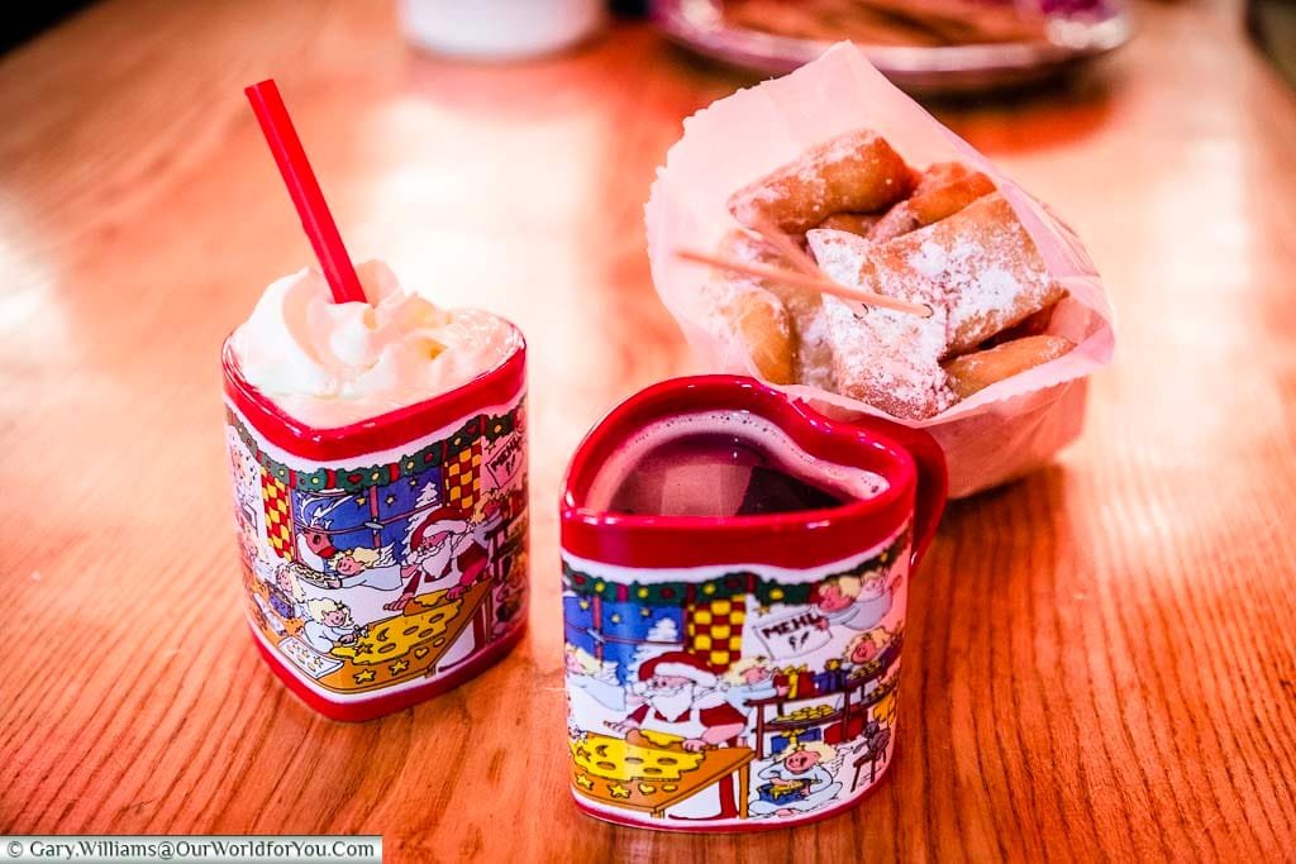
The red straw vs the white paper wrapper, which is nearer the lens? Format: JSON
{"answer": "red straw"}
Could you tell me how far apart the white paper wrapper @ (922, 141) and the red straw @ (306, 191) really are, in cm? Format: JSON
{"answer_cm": 19.9}
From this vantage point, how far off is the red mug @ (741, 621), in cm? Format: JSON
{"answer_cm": 48.4}
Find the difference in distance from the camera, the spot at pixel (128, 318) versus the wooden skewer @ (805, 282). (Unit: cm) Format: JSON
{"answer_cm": 25.0}
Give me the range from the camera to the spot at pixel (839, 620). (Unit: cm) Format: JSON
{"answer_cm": 49.0}
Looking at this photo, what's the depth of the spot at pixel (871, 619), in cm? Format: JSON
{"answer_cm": 49.5}
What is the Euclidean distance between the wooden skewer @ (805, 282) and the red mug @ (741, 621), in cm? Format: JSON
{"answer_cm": 9.9}
